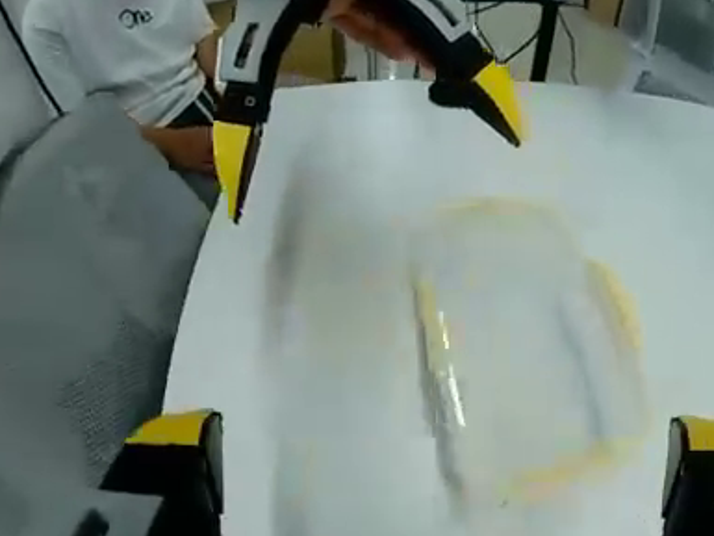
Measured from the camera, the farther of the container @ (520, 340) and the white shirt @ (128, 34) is the white shirt.
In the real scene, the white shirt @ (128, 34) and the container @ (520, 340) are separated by 32.8 inches, point to point.
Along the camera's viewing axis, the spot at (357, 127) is 17.8 inches out.
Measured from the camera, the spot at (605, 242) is 12.1 inches away.
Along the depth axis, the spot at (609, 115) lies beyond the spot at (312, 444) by 8.8 inches.
